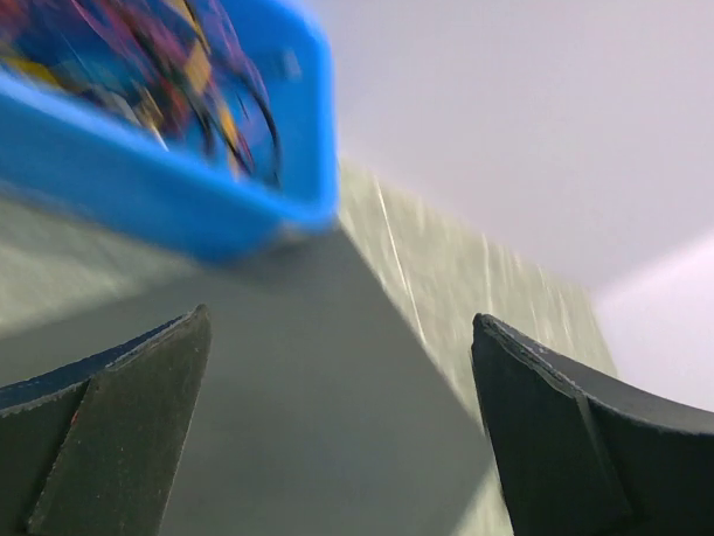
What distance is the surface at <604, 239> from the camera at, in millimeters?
802
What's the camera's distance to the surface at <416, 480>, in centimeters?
37.3
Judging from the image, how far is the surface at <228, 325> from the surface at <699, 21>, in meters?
0.610
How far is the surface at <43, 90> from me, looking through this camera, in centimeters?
24.9
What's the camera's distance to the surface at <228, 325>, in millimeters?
341
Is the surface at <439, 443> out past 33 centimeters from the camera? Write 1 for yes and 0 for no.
1
